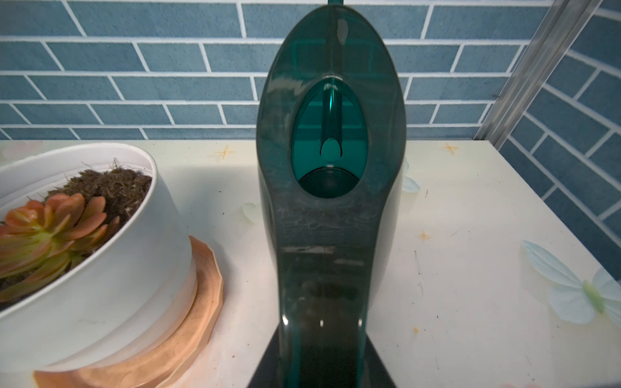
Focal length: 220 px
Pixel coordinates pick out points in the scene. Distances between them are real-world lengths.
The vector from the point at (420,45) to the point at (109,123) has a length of 56 cm.
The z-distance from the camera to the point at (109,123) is 41 cm.
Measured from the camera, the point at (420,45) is 32 cm away.
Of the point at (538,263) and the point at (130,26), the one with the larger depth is the point at (130,26).
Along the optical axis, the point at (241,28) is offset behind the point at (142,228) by 18 cm.
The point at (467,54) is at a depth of 33 cm.
